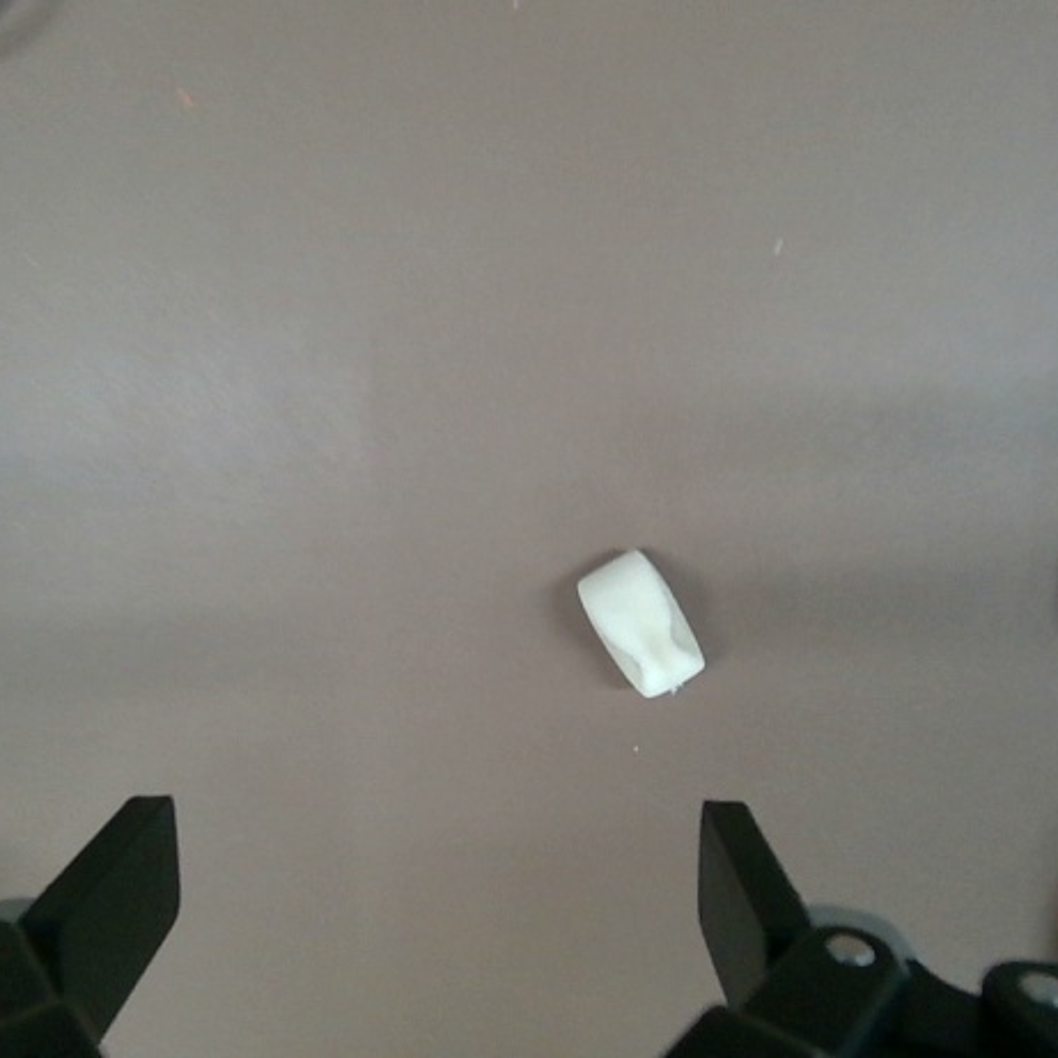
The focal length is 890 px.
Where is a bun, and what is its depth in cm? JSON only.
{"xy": [643, 625], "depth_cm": 39.3}
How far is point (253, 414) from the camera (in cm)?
41.8
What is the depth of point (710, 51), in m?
0.393
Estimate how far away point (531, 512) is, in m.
0.418
